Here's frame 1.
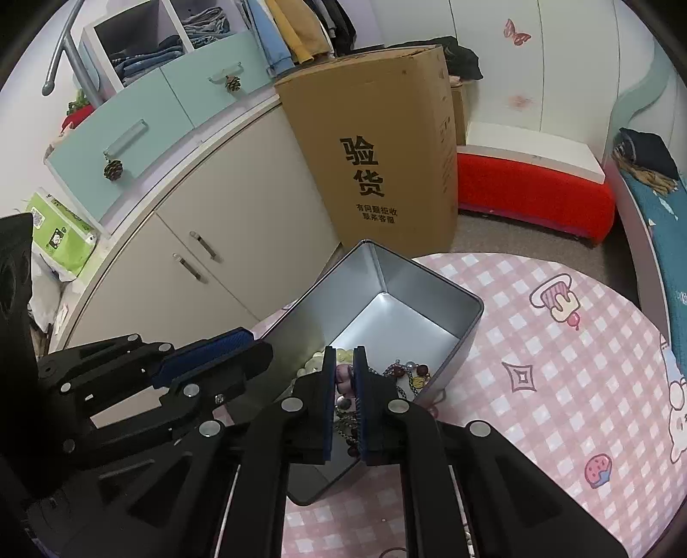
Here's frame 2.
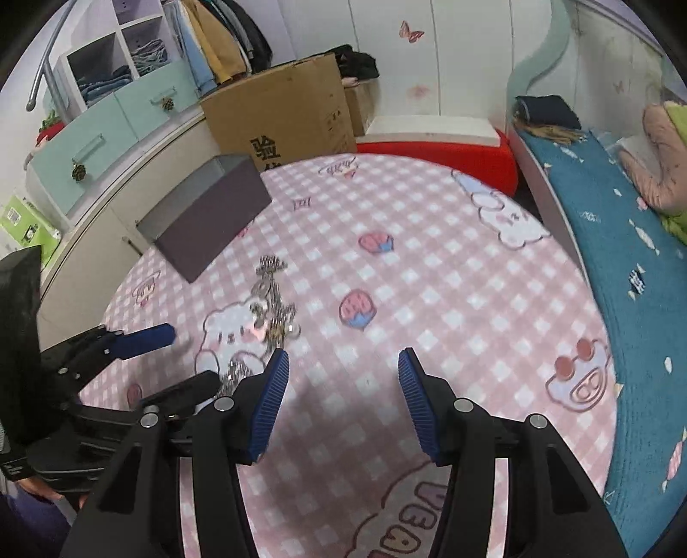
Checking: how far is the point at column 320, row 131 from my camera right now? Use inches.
29 in.
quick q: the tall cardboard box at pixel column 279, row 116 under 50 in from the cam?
Yes.
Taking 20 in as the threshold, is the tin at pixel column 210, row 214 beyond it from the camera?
No.
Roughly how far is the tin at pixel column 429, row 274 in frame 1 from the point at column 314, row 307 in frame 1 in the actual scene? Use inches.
3 in.
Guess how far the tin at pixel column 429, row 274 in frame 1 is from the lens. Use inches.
6 in.
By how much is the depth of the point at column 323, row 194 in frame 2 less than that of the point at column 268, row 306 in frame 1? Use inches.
24 in.
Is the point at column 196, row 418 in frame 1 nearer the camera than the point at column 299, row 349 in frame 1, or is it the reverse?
The point at column 196, row 418 in frame 1.
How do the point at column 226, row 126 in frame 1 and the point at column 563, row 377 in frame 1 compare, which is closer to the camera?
The point at column 563, row 377 in frame 1.
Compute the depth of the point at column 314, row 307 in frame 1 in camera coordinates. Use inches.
7 in.
